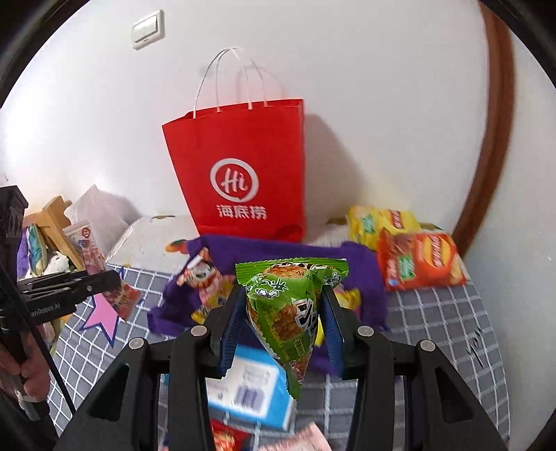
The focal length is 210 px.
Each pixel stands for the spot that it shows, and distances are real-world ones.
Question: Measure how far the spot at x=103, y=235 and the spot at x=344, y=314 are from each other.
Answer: 663 mm

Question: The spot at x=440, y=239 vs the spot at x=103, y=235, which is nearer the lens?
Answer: the spot at x=440, y=239

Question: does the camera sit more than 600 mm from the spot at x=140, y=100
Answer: no

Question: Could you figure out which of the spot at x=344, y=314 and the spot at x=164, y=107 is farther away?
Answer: the spot at x=164, y=107

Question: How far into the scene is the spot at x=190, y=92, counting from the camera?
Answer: 336 mm

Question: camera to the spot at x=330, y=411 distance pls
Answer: 196 mm

